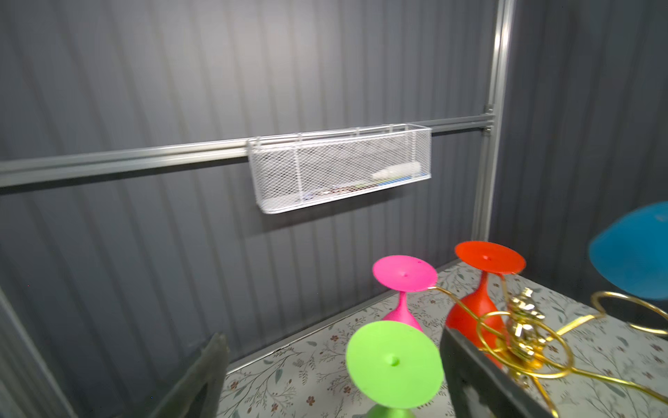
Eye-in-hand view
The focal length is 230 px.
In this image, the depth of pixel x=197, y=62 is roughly 41.1 cm.
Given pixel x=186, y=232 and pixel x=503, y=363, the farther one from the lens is pixel x=186, y=232.
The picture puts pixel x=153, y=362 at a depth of 50.0 cm.
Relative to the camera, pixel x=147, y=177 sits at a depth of 41.9 cm.
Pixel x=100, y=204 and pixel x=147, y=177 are 8.2 cm apart.
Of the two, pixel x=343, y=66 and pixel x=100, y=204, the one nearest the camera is pixel x=100, y=204.
